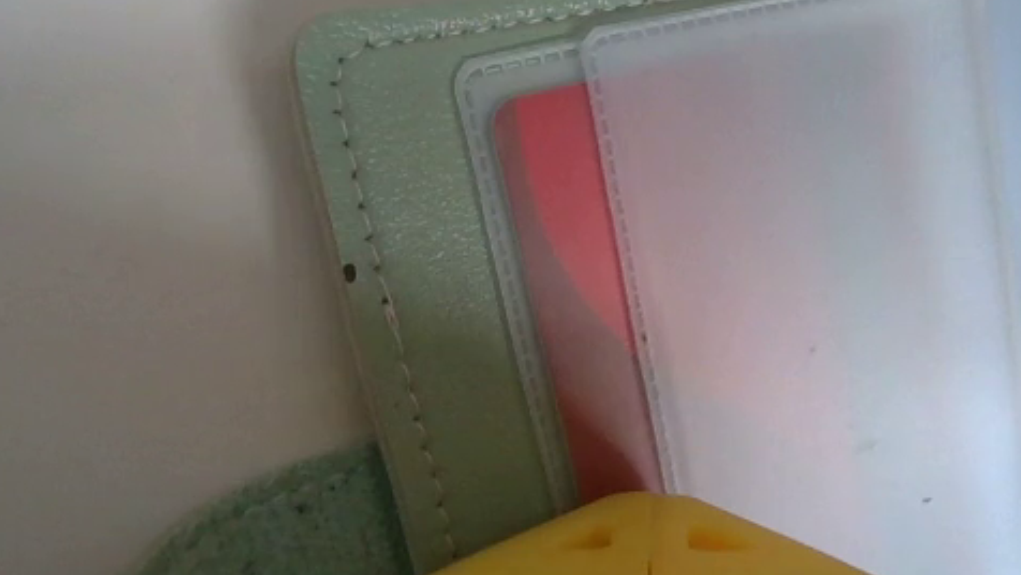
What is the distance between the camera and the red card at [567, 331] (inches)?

Close to 3.4 in.

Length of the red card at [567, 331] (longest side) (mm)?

42 mm end to end.

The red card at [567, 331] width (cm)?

About 1.0 cm across.

